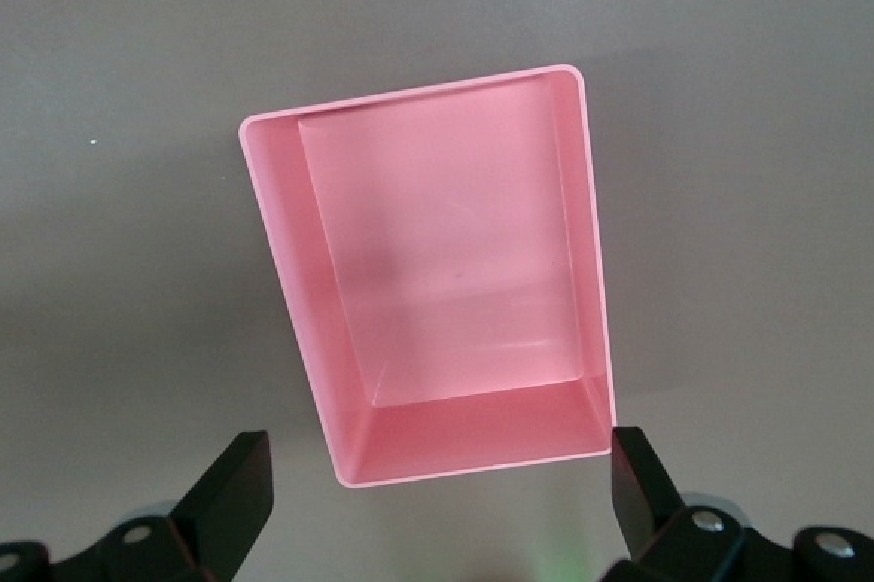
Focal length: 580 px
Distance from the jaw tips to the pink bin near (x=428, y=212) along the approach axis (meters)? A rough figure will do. 0.36 meters
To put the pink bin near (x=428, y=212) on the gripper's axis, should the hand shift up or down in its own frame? up
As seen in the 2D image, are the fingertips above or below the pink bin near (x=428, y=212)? below
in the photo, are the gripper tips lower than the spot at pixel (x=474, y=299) yes
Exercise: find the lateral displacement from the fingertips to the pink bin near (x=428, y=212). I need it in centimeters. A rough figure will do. left 3 centimeters
